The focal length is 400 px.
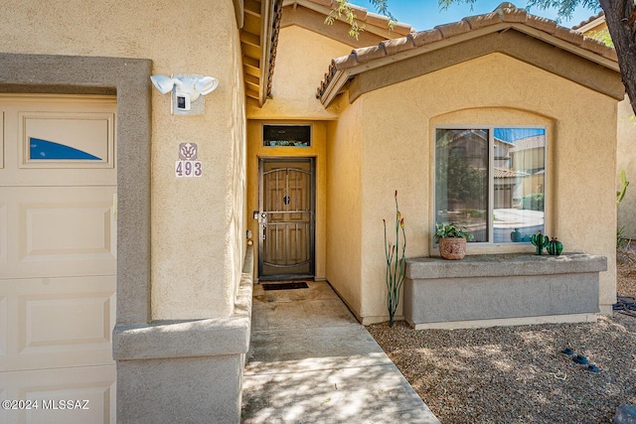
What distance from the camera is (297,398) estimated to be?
13.0ft

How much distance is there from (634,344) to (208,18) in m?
6.66

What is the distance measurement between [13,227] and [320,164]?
6.52m

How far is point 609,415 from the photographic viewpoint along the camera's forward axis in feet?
12.3

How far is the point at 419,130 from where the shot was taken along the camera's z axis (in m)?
6.31

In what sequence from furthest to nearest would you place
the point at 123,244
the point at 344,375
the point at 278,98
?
the point at 278,98 → the point at 344,375 → the point at 123,244

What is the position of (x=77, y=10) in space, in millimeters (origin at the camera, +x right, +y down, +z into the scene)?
(-1848, -1547, 3035)

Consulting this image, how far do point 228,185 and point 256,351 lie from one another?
2.81 metres

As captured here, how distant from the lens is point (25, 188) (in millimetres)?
3293

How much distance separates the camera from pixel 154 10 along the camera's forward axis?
10.1 ft

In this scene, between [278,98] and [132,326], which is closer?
[132,326]

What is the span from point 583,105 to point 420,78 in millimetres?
2883

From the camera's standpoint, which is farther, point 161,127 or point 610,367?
point 610,367

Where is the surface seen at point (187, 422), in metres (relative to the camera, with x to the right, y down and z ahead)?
(-1.03, 1.67, 3.13)

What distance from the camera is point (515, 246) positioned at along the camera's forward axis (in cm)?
673

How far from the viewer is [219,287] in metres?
3.21

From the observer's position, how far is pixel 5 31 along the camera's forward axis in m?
2.97

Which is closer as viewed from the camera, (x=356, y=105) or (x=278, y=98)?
(x=356, y=105)

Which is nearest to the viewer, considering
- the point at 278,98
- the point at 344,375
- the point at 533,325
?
the point at 344,375

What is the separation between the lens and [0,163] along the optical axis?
3252 millimetres

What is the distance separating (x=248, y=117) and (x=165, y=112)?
5.14 meters

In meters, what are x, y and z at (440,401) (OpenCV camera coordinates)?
(1.23, 1.90, 3.96)

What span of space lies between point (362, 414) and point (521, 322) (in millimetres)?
3777
